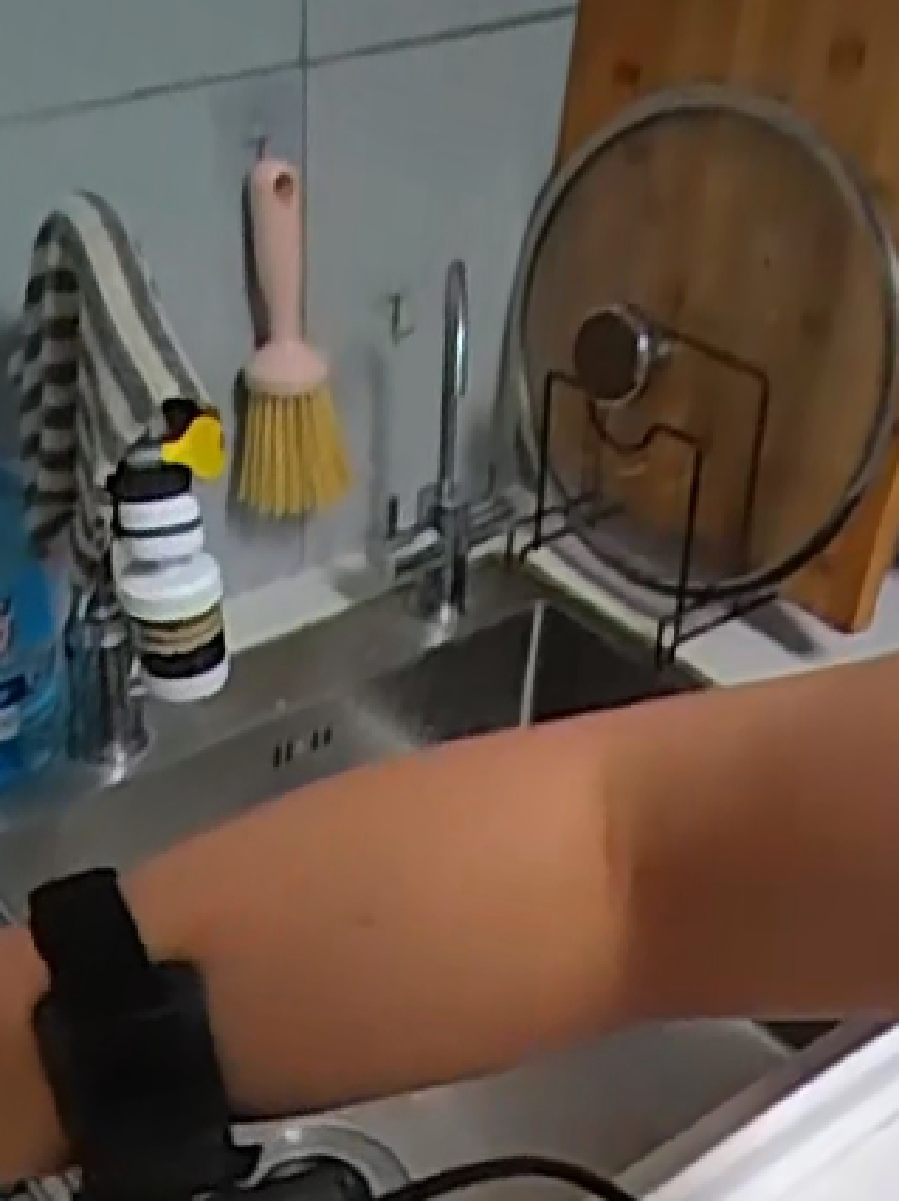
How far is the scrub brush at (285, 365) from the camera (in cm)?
98.2
